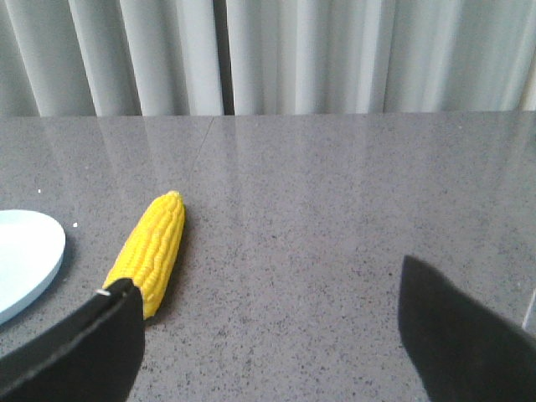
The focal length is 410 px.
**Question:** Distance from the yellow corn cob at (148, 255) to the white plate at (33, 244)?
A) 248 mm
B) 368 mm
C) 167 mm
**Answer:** C

